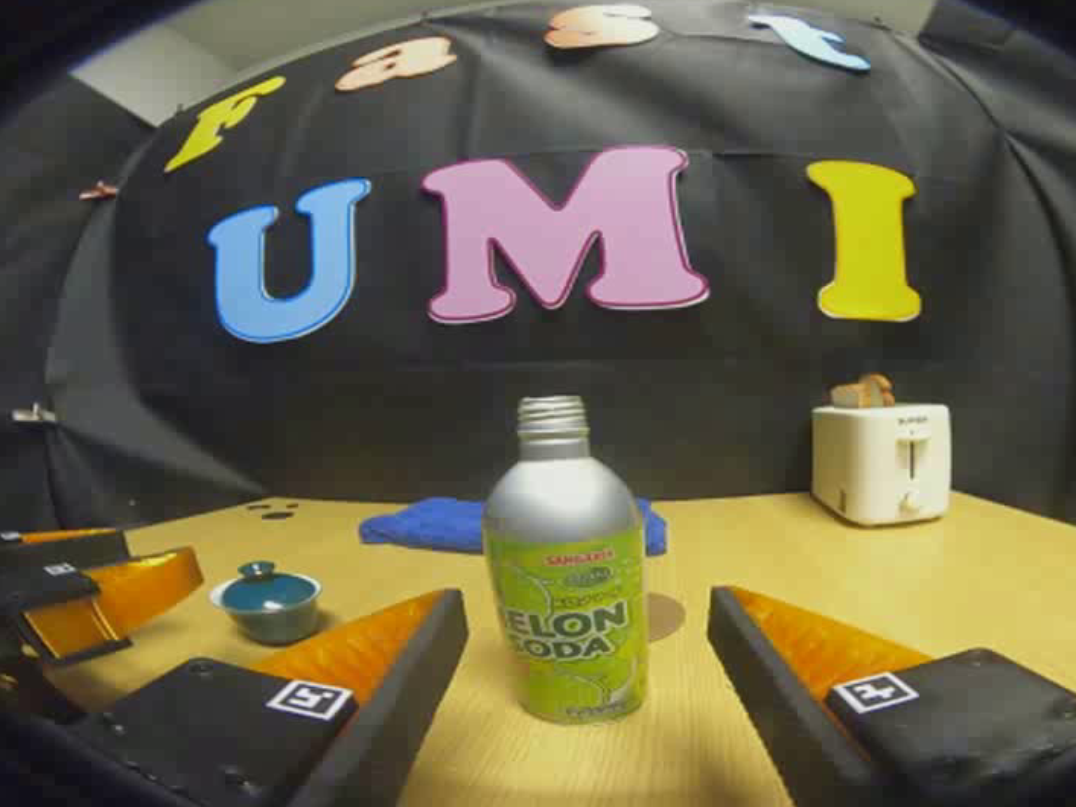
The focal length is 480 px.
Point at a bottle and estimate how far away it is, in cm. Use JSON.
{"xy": [560, 512], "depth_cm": 18.3}
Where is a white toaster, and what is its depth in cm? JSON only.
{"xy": [878, 481], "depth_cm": 50.2}
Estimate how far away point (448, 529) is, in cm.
54.1
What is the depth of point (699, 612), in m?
0.341
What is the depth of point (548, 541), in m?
0.181
